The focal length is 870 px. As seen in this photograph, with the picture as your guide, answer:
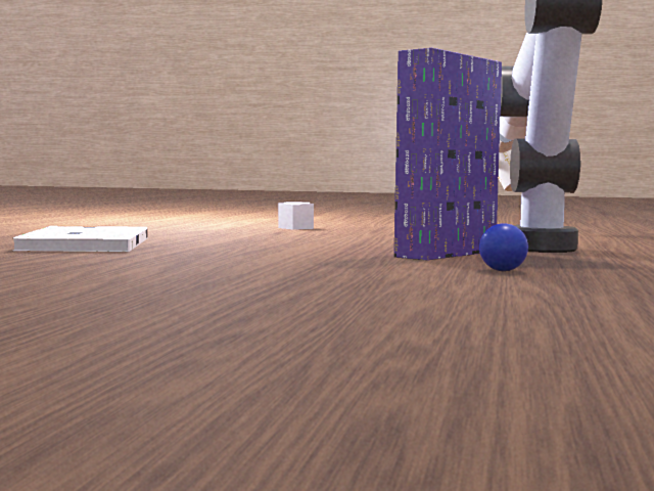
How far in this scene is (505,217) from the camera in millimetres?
2244

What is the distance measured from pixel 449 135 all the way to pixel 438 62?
3.83 inches

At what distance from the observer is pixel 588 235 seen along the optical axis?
163.2 centimetres

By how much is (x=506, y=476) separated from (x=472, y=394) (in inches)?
4.90

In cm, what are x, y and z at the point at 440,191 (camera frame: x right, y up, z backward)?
(15.2, 7.1, -116.0)

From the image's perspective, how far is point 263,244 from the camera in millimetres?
1344

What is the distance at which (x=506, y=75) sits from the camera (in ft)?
4.560

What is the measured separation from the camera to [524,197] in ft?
4.309

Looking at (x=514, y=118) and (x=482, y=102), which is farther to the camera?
(x=514, y=118)

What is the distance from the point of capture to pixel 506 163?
1663 mm

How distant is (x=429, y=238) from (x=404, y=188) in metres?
0.076

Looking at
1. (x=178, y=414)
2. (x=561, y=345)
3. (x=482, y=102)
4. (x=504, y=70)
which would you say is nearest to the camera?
(x=178, y=414)

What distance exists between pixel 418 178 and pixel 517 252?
0.198 metres

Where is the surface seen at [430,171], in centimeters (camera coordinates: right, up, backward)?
(13.6, 9.7, -113.8)

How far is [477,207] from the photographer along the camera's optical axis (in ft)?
4.050

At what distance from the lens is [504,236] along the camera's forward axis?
100.5 centimetres

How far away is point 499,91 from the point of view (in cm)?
125.9

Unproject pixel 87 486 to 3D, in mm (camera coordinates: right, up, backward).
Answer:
(-89, -89, -323)

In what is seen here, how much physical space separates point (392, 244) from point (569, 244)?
270mm

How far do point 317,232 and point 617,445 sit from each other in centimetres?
125.0

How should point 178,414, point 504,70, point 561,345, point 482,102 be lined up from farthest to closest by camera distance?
1. point 504,70
2. point 482,102
3. point 561,345
4. point 178,414

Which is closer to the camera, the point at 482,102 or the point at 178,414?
the point at 178,414
